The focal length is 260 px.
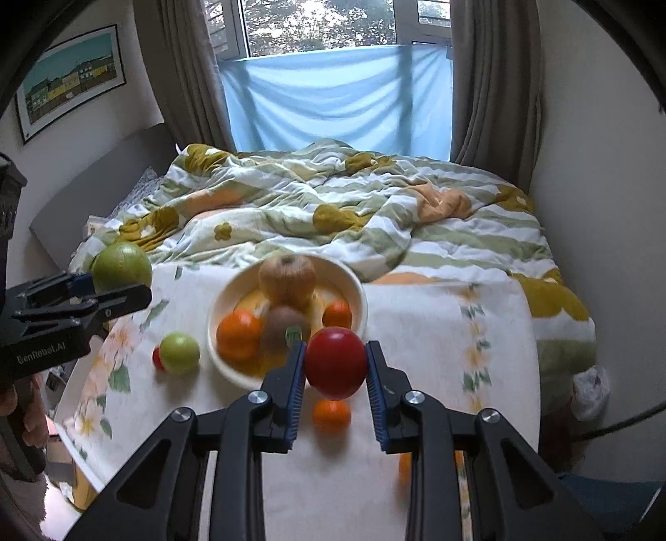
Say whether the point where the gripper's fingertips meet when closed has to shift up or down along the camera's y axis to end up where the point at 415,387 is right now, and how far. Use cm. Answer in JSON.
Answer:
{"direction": "down", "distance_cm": 7.5}

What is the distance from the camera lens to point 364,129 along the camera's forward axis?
1.23 metres

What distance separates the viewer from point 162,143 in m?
1.17

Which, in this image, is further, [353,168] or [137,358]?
[353,168]

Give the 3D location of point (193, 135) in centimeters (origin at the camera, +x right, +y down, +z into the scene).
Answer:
(-85.2, -90.8, 119.2)

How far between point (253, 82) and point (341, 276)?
149.0 centimetres

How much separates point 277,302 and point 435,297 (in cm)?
21.0

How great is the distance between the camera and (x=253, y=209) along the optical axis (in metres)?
0.78

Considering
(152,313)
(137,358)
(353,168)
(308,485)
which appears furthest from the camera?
(353,168)

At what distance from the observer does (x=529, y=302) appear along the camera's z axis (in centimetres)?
41.2

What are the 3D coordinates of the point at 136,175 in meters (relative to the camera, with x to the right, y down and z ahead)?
(-1.139, -0.627, 1.048)

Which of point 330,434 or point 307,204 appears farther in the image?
point 307,204

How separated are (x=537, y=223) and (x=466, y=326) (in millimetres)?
690

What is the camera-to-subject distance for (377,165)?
98.2 centimetres

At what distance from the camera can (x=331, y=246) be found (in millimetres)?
626

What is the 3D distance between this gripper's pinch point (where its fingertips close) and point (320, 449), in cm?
15.6

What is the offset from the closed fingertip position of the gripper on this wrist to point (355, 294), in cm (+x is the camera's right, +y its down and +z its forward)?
(2.6, -2.4, 17.9)

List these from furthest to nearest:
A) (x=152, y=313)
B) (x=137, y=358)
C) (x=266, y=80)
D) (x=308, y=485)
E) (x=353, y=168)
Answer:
(x=266, y=80) > (x=353, y=168) > (x=152, y=313) > (x=137, y=358) > (x=308, y=485)

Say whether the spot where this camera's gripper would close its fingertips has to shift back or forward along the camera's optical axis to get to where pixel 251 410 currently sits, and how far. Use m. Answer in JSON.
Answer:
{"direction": "back", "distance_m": 0.063}

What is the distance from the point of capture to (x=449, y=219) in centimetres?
74.5

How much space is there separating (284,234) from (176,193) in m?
0.65

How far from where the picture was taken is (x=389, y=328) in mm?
305

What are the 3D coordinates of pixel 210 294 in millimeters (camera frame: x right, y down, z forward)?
(-194, 16, 372)

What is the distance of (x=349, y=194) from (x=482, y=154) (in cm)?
77.1

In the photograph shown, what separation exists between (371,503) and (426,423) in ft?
0.67

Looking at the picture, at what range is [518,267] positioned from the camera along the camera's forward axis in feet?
1.88
